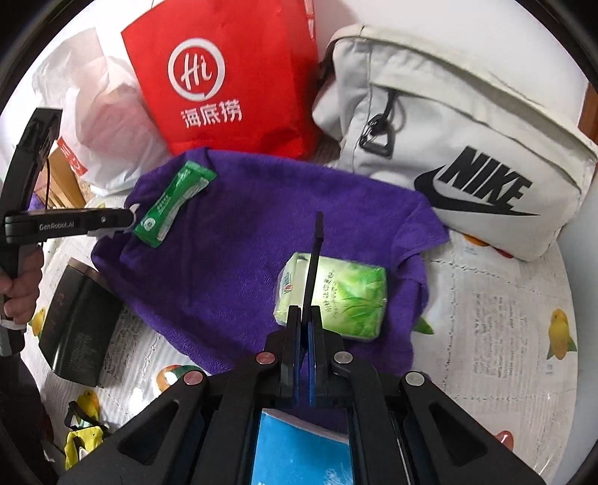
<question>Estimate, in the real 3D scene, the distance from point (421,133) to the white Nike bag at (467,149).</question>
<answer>0.042 m</answer>
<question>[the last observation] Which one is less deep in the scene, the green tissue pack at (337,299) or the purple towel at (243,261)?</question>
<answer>the green tissue pack</answer>
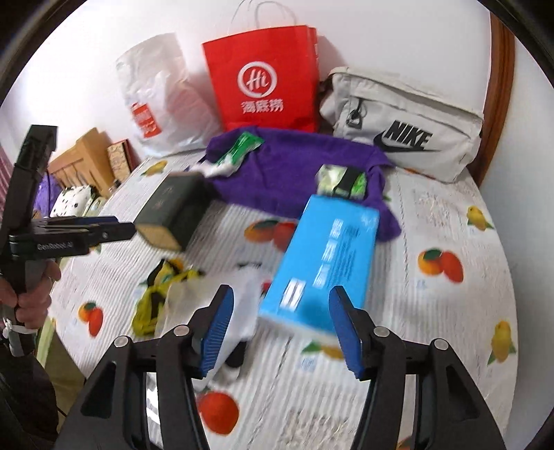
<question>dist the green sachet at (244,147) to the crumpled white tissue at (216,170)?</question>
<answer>0.099 m</answer>
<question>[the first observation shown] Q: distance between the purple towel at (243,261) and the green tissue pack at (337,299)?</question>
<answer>0.096 m</answer>
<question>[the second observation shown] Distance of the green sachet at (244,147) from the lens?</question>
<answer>0.422 m</answer>
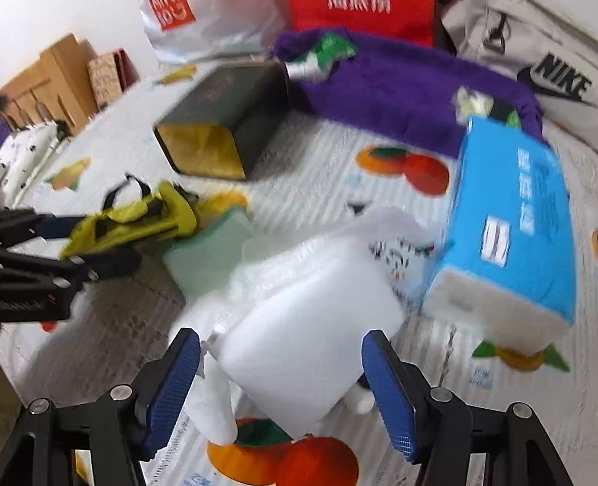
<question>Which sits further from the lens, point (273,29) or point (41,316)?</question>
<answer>point (273,29)</answer>
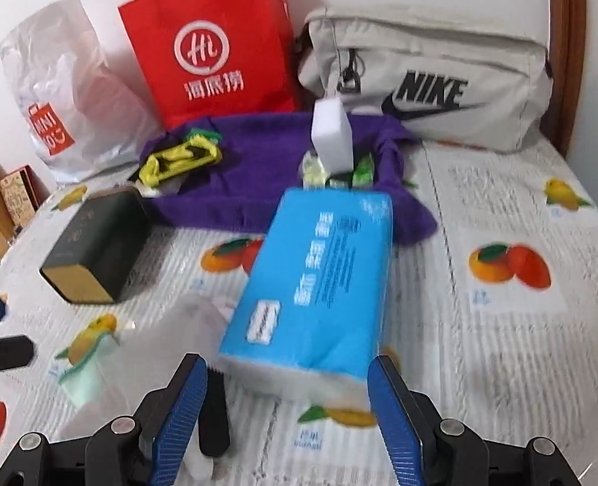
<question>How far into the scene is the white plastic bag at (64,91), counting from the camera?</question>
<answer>0.373 m</answer>
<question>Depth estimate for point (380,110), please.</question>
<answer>0.411 m</answer>
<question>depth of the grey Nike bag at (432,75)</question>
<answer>0.355 m</answer>
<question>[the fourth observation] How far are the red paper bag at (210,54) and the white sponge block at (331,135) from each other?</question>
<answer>0.262 m</answer>
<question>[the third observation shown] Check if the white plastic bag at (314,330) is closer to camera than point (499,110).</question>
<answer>yes</answer>
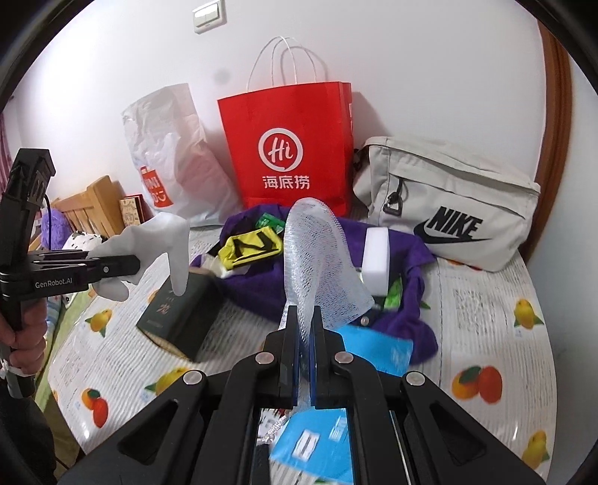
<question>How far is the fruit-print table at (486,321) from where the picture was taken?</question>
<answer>0.251 m</answer>
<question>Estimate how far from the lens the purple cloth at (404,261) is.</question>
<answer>0.331 m</answer>
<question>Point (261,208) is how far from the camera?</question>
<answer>0.464 m</answer>
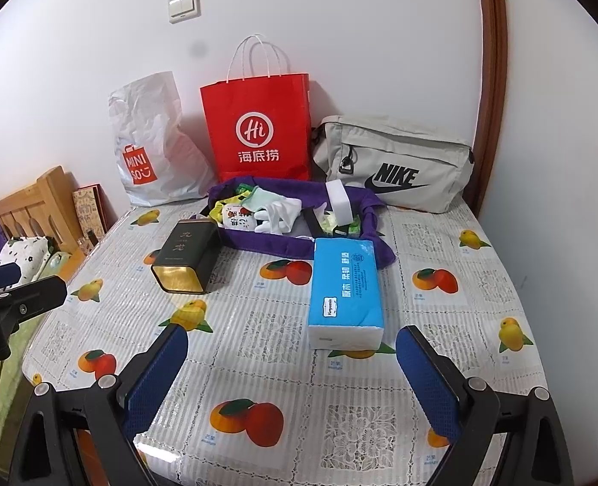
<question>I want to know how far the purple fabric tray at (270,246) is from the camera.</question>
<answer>0.444 m</answer>
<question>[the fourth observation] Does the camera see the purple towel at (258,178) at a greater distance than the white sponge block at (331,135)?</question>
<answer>yes</answer>
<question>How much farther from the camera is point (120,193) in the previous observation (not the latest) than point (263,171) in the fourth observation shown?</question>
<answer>0.335 m</answer>
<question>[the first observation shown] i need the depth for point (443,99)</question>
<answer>0.128 m</answer>
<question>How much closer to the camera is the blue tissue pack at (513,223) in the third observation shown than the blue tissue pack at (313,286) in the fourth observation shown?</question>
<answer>0.063 m</answer>
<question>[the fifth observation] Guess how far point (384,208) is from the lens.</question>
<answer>0.358 m</answer>
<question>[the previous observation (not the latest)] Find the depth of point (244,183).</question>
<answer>0.454 m</answer>
